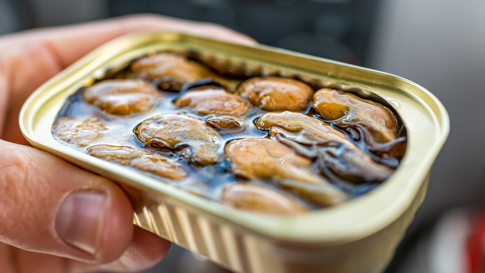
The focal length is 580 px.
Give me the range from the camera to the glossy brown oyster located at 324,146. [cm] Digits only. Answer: 14.2
